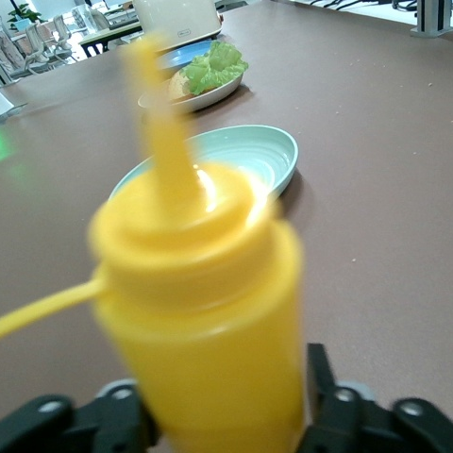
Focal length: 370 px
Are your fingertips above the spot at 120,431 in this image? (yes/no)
Yes.
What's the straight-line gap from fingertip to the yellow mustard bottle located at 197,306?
The yellow mustard bottle located at 197,306 lies roughly 0.094 metres from the fingertips.
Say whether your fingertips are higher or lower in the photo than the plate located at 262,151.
In the photo, the fingertips appear lower than the plate located at 262,151.
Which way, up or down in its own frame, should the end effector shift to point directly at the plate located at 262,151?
To aim directly at the plate located at 262,151, the end effector must shift, in its own frame, up.
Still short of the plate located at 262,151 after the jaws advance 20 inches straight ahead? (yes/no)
No.
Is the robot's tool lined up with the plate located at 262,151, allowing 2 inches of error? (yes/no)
No.
